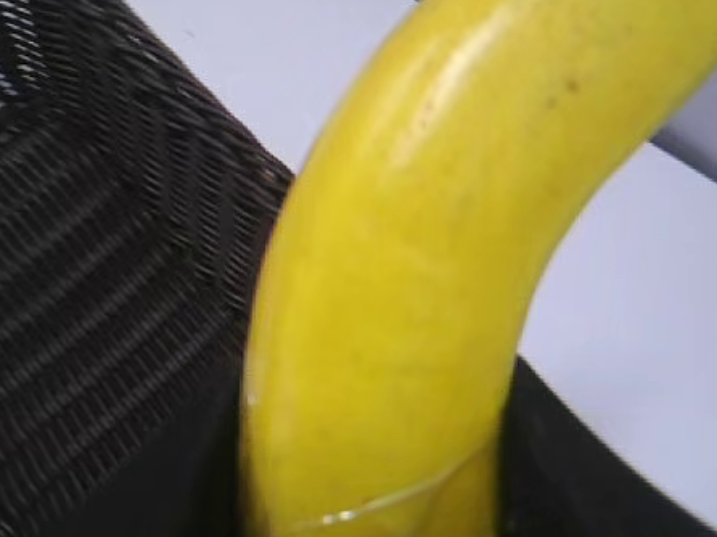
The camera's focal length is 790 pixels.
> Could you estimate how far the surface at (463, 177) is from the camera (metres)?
~0.081 m
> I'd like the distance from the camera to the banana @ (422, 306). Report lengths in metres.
~0.083 m
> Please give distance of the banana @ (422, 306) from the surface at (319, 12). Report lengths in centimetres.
~37.5 cm
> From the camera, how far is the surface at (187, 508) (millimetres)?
~81 mm
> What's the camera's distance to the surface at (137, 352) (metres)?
~0.346 m
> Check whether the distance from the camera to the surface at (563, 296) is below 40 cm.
yes
